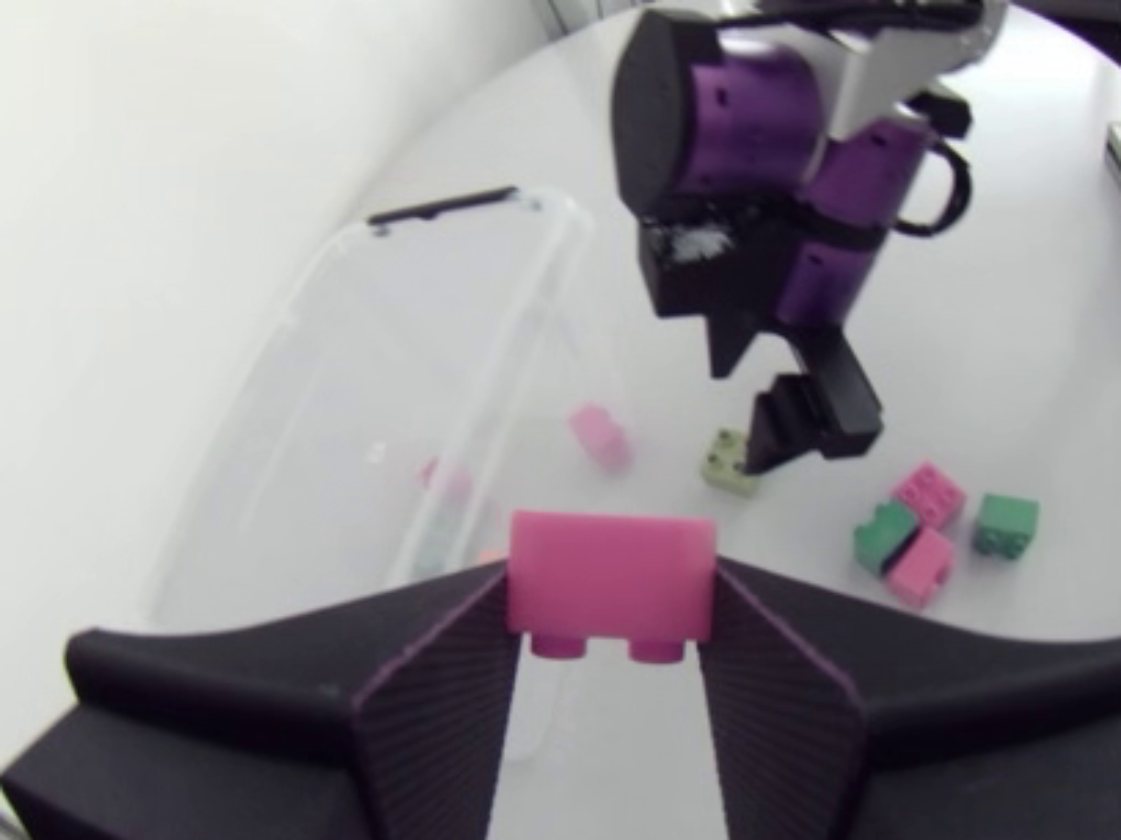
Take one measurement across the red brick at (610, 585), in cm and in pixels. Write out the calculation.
Real size ≈ 2.0 cm
Opposite edges: (608, 638), (613, 517)
Size in the image = √((613 − 608)² + (638 − 517)²) = 121 px
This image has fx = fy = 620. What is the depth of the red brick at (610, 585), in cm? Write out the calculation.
Depth = focal length × real size ÷ size in the image = 620 × 2.0 ÷ 121 = 10.2 cm
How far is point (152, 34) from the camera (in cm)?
47.0
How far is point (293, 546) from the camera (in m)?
0.330
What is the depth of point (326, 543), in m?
0.351
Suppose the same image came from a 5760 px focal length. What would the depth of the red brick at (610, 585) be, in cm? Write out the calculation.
Depth = focal length × real size ÷ size in the image = 5760 × 2.0 ÷ 121 = 95.2 cm
